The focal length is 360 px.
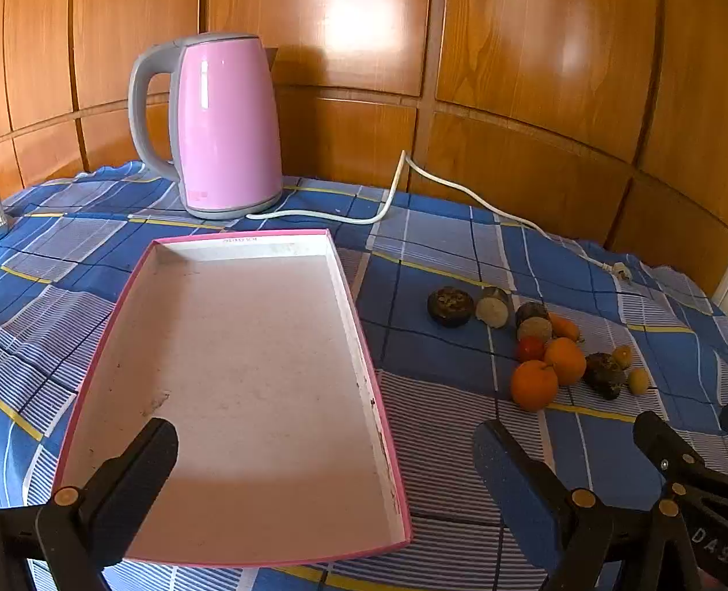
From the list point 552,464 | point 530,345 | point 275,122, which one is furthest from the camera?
point 275,122

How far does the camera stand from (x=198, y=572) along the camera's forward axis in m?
0.126

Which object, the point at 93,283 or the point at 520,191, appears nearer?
the point at 93,283

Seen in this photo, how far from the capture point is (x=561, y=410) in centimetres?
24.6

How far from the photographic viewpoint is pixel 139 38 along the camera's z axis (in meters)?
0.440

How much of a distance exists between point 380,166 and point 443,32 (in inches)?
9.75

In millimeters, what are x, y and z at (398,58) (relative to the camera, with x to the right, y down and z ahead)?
(62, -355, 444)

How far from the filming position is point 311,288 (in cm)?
31.6

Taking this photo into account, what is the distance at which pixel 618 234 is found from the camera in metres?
0.524

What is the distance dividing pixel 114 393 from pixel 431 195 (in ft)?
1.701

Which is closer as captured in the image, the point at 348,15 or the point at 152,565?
the point at 152,565

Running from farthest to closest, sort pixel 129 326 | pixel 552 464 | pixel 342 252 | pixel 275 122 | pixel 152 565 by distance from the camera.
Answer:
1. pixel 275 122
2. pixel 342 252
3. pixel 129 326
4. pixel 552 464
5. pixel 152 565

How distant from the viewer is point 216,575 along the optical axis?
0.127 meters

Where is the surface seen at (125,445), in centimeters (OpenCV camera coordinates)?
(-14.6, 9.2, 16.8)

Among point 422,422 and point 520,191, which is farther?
point 520,191

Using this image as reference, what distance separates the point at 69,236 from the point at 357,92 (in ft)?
1.610

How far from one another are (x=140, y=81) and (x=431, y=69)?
0.402 metres

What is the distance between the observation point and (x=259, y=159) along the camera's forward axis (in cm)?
40.4

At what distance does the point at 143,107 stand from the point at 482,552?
0.518m

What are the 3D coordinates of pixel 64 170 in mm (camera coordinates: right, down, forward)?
(-753, -345, 622)

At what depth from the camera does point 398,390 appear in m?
0.243

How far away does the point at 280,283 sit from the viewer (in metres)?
0.319

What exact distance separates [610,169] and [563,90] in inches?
6.12
